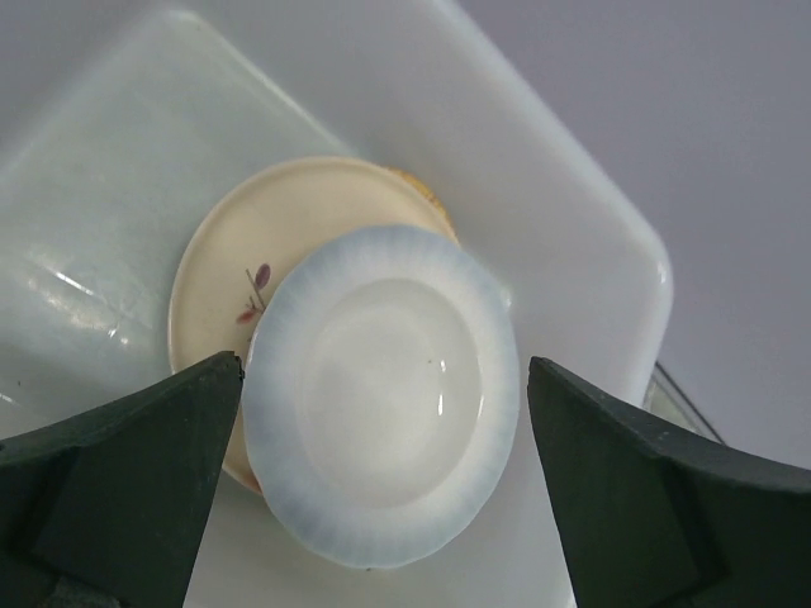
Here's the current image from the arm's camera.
Going by the picture alone, is the tan plate seen at 242,242 up or down from the white plate seen at 382,394? One word.
Answer:
Up.
i'm wondering: would 4 cm forward take the fingertips past the white plate seen at 382,394? Return a boolean.
Answer:
False
Relative to the tan plate seen at 242,242, is the white plate seen at 382,394 on the left or the right in the image?
Answer:
Right.
